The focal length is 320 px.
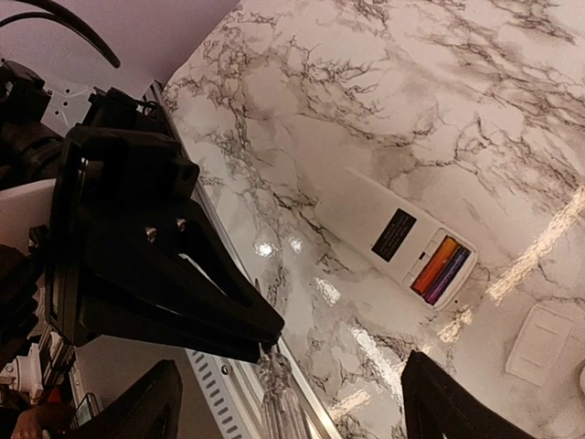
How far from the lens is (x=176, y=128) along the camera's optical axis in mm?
486

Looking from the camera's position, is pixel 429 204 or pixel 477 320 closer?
pixel 477 320

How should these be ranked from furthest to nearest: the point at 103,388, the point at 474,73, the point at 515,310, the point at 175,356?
the point at 103,388, the point at 175,356, the point at 474,73, the point at 515,310

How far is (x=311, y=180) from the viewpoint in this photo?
29.7 cm

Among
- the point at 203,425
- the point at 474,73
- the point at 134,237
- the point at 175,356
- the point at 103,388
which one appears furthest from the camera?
the point at 103,388

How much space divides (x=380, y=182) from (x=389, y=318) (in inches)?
4.35

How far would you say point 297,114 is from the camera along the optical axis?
0.332 m

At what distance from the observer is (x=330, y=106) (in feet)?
1.012

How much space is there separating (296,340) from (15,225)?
0.750ft

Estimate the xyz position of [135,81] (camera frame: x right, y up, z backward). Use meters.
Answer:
(-0.340, 0.307, -0.617)

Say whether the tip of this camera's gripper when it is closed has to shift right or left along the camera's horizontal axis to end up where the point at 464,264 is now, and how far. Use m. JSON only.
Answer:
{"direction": "right", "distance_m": 0.117}

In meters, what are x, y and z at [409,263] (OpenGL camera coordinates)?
(0.086, -0.032, -0.206)

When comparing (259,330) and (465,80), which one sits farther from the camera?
(465,80)

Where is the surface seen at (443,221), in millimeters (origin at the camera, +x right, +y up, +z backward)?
(118, -3, -215)

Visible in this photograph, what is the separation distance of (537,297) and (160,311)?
22.4 centimetres

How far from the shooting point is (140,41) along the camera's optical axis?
548mm

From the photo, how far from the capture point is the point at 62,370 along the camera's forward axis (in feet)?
1.945

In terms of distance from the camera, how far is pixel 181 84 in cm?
53.3

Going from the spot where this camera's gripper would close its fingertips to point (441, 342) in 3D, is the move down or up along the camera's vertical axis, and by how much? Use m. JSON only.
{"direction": "down", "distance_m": 0.037}

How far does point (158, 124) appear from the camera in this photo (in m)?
0.486

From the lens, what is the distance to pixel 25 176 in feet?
0.394

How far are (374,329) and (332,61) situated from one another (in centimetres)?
28.0

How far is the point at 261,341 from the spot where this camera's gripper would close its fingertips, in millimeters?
25

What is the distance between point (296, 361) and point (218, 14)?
26.01 inches

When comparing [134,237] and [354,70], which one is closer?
[134,237]

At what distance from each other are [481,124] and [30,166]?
0.994 feet

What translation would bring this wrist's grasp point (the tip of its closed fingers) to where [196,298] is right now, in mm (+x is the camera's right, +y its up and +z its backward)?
(-34, 22, -13)
